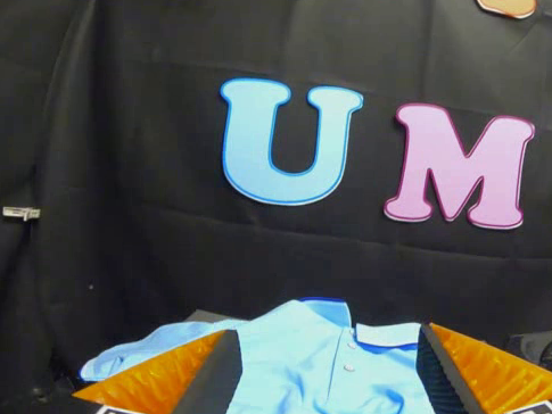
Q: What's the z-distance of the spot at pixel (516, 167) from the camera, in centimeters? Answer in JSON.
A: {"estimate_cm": 78.0}
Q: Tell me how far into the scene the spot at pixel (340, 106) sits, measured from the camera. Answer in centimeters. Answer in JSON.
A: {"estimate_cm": 82.0}
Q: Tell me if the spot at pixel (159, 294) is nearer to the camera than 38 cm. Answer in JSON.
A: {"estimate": false}
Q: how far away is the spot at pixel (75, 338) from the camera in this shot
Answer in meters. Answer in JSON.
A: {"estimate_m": 0.936}
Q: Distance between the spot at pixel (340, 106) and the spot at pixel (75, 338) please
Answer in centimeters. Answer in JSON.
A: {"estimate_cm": 109.0}
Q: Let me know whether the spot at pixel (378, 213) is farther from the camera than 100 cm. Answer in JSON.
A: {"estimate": false}
